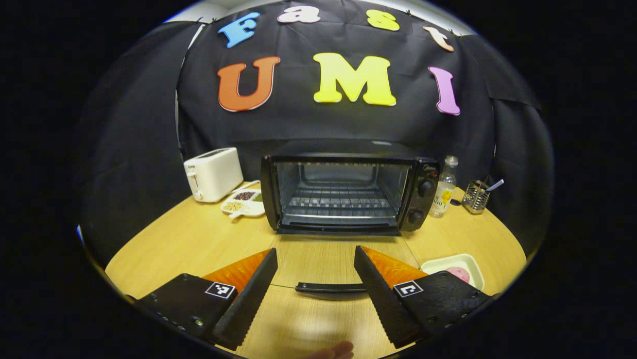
Work out whether the round pale wooden table located at column 195, row 245 or the white toaster located at column 213, row 174 is the more distant one. -> white toaster
Is the yellow label located at column 444, row 188 nearer the camera than the black electric oven located at column 344, row 193, or is it the reverse? -> yellow label
Estimate the real-world distance between the point at column 336, row 127 and the round pale wooden table located at column 195, row 245. (in centimeters) Leave out the unit. -> 62.0
Tell me which of the point at column 296, row 195 and the point at column 176, row 172 sits nearer to the lens. -> point at column 296, row 195
Distance from the square white dish located at column 442, row 264 to the yellow label located at column 444, row 188 in centimeters? Leave out the unit. -> 21.1
Which sits further from the lens, the point at column 222, row 98 or the square white dish located at column 442, row 264? -> point at column 222, row 98
How far apart, point to point, are the white toaster located at column 213, row 174 and the black electric oven located at column 344, row 193 in centimeters? Leave out the unit. -> 40.1
Distance of the point at column 336, row 127 from the lens in centimeters? Leave out the unit. -> 59.5
